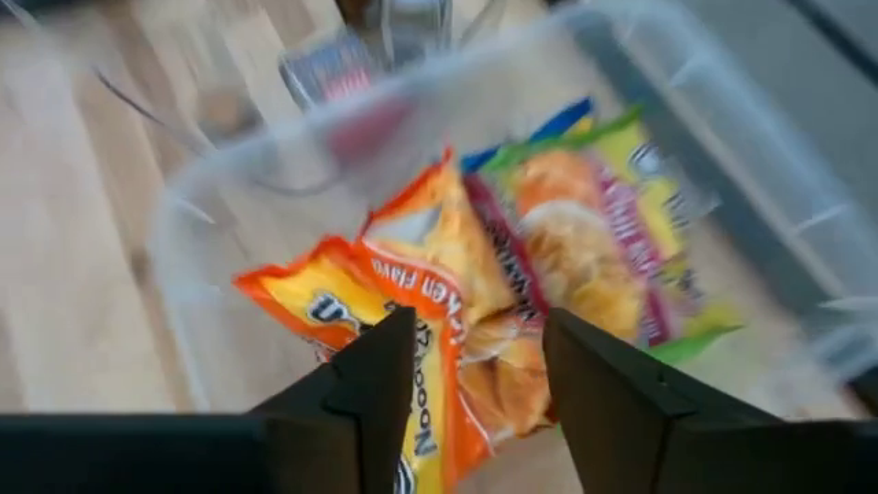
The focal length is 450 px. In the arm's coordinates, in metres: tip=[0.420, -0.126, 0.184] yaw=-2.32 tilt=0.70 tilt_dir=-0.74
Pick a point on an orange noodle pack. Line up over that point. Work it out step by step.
Orange noodle pack: pixel (323, 309)
Going straight down, the gripper lands at: (470, 351)
Error right in the image ≈ -0.054 m
Error up in the image ≈ 0.015 m
Image right, in the arm's axes = (cos(yaw), sin(yaw)) = (cos(-2.32), sin(-2.32)) = (-0.681, -0.732)
Image up, in the arm's axes = (-sin(yaw), cos(yaw)) = (0.732, -0.681)
Move = error right × image right + error up × image up = -0.054 × (-0.681, -0.732) + 0.015 × (0.732, -0.681) = (0.048, 0.029) m
Goal = tip + move = (0.420, -0.126) + (0.048, 0.029) = (0.468, -0.097) m
Length of the move = √(0.048² + 0.029²) = 0.056 m
Lined up before the move (within 0.02 m)? 0.056 ≥ 0.02, so no
